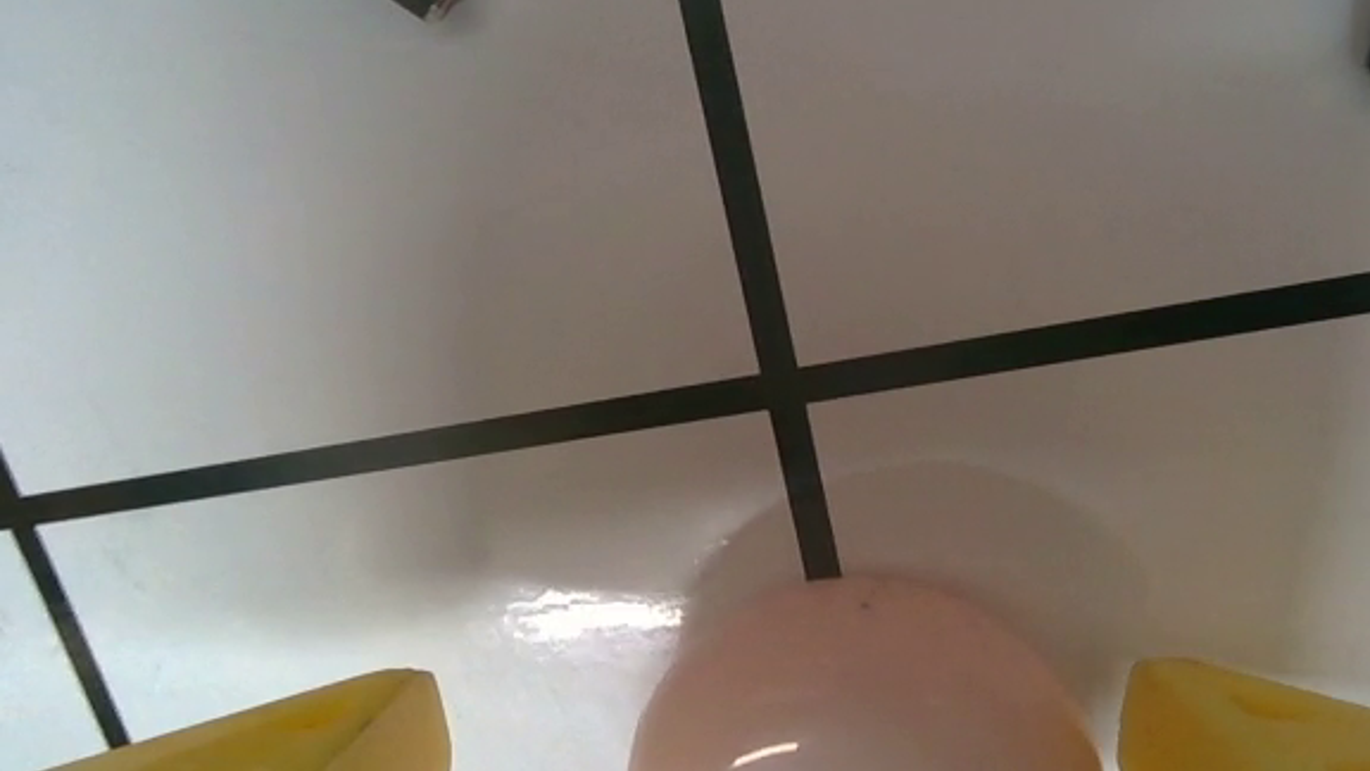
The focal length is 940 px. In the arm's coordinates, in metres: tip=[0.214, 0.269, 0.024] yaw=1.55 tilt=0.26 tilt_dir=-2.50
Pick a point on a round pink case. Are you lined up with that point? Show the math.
Round pink case: pixel (869, 738)
Going straight down, the gripper lands at: (785, 698)
Error right in the picture: about 0.009 m
Error up in the picture: about -0.003 m
Picture right, in the arm's axes = (cos(yaw), sin(yaw)) = (cos(1.55), sin(1.55)) = (0.021, 1.000)
Picture up, in the arm's axes = (-sin(yaw), cos(yaw)) = (-1.000, 0.021)
Move = error right * picture right + error up * picture up = 0.009 * (0.021, 1.000) + (-0.003) * (-1.000, 0.021) = (0.003, 0.009) m
Target = tip + move = (0.214, 0.269) + (0.003, 0.009) = (0.217, 0.278) m
Length of the move = sqrt(0.003^2 + 0.009^2) = 0.009 m
Lined up (within 0.02 m)? 0.009 < 0.02, so yes
